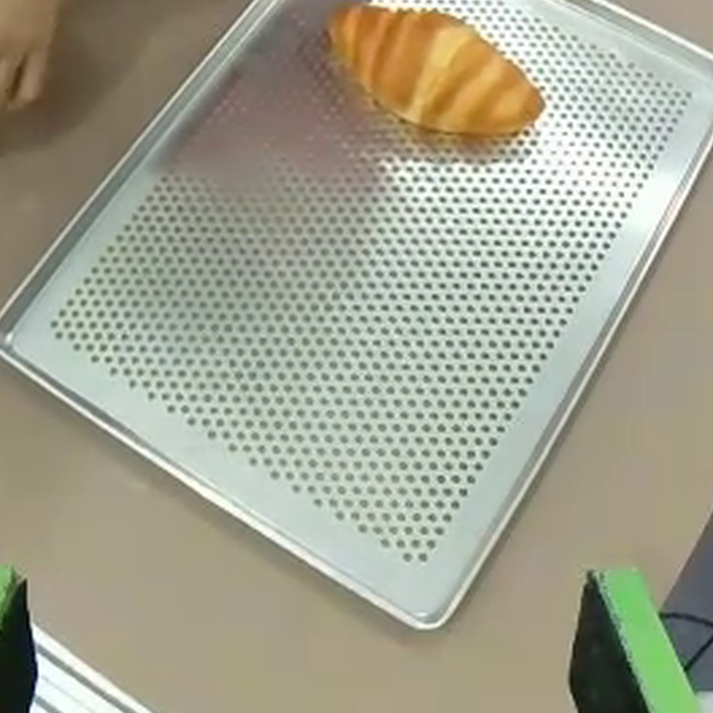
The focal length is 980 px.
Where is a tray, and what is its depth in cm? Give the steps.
Location: (341, 311)
Edges: (174, 99), (596, 363)
Span in pixels = sqrt((596 - 174)^2 + (363 - 99)^2) = 498 px
Physical span: about 30.6 cm
Depth = focal length * physical span / span in pixels = 980 * 30.6 / 498 = 60.2 cm
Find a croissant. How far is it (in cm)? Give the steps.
Location: (425, 66)
Edges: (406, 117), (459, 23)
Span in pixels = sqrt((459 - 406)^2 + (117 - 23)^2) = 108 px
Physical span: about 6.5 cm
Depth = focal length * physical span / span in pixels = 980 * 6.5 / 108 = 59.0 cm
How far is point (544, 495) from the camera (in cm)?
50.8
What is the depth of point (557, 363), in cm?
53.4
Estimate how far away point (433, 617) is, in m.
0.480
